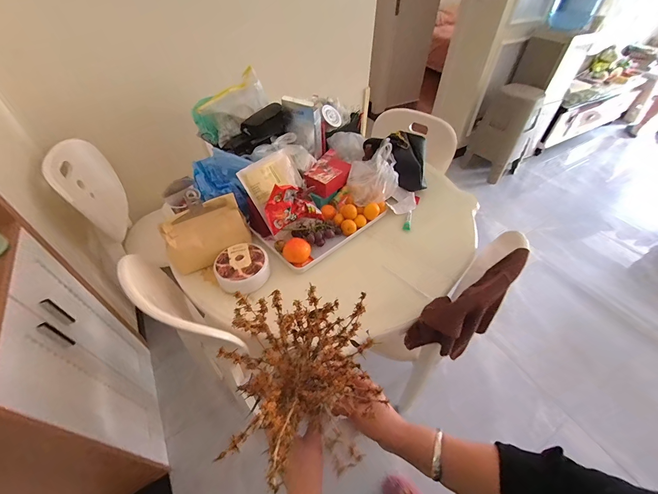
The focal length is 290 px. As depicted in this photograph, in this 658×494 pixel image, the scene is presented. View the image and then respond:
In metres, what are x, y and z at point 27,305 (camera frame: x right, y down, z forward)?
(-0.725, 0.141, 0.701)

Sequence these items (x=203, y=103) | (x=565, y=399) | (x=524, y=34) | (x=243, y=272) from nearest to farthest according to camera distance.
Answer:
(x=243, y=272), (x=203, y=103), (x=565, y=399), (x=524, y=34)

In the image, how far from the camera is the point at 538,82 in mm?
1761

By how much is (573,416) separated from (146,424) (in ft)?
5.467

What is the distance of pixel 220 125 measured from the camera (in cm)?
101.1

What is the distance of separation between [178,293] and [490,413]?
1.326 meters

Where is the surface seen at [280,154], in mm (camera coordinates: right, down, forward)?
(-146, -276, 874)

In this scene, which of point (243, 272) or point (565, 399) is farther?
point (565, 399)

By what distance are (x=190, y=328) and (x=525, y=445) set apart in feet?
4.448

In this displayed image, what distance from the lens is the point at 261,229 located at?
88.1cm

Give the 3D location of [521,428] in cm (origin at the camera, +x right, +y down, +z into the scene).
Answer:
(78.0, 73.6, 118.3)

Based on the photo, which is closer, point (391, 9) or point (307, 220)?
point (307, 220)

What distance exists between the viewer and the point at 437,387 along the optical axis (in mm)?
1338

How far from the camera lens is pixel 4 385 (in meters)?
0.549

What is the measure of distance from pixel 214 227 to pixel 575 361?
1.870 meters

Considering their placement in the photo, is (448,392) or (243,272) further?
(448,392)

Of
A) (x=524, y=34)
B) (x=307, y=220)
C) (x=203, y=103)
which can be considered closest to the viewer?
(x=307, y=220)

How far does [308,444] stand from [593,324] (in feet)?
6.206

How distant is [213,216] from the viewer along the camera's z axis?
2.550 feet

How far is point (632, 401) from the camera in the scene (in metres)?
1.430

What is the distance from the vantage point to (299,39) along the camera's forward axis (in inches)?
62.16

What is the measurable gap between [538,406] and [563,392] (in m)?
0.129

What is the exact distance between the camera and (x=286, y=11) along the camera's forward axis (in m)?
1.510
